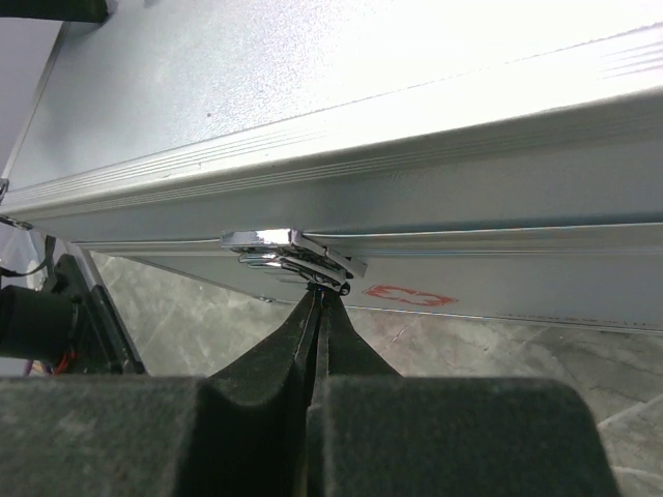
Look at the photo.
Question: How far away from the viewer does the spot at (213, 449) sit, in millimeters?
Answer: 38 millimeters or so.

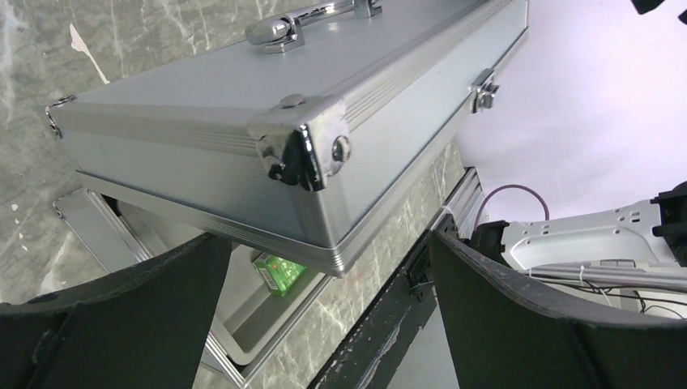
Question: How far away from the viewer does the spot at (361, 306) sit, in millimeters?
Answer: 506 millimeters or so.

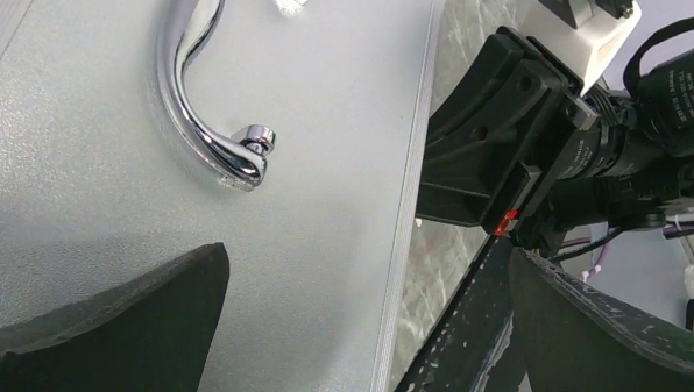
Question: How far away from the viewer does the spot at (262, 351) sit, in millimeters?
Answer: 160 millimeters or so.

